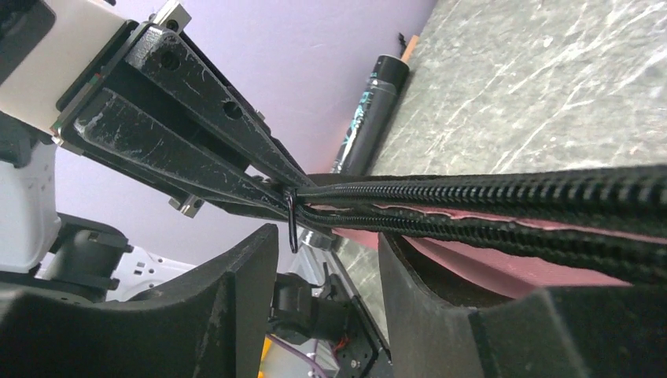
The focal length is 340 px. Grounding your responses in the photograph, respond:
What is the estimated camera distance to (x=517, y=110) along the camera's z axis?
1.351 ft

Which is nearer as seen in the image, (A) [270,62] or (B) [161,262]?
(B) [161,262]

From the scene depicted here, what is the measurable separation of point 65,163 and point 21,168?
1.492 ft

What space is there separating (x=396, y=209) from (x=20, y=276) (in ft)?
1.378

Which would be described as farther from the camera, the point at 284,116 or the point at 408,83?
the point at 284,116

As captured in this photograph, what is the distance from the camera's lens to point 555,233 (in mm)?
75

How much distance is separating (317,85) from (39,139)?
0.526 metres

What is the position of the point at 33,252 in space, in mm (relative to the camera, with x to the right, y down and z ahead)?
(-304, 64, 334)

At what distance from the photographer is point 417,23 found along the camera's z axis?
2.396ft

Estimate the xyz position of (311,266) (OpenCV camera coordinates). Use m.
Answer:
(-0.062, 0.172, 0.741)

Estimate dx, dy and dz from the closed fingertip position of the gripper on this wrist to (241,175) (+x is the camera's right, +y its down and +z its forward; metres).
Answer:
(-0.042, -0.025, 0.017)

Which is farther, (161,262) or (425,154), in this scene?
(425,154)

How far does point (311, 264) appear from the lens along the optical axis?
2.440 ft

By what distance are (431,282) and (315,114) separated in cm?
67.4

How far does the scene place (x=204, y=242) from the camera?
0.747 metres

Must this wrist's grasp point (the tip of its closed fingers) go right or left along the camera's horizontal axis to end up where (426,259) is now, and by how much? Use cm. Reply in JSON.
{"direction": "right", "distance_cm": 3.1}

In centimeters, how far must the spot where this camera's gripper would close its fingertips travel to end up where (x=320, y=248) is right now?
53.1

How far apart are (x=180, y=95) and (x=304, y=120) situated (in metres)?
0.589

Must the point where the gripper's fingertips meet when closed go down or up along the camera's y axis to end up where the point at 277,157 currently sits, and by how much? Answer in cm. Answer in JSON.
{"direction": "up", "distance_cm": 3.4}

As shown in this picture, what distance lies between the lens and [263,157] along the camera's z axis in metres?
0.167

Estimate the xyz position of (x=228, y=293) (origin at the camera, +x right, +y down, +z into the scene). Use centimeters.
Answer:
(-2.7, 2.5, 8.1)

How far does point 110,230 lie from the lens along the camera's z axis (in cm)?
41.6

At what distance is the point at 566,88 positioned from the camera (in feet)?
1.194

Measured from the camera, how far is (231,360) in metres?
0.084

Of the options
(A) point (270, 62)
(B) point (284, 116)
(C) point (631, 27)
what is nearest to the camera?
(C) point (631, 27)

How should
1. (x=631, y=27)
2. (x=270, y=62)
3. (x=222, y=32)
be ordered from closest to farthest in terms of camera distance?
(x=631, y=27), (x=222, y=32), (x=270, y=62)
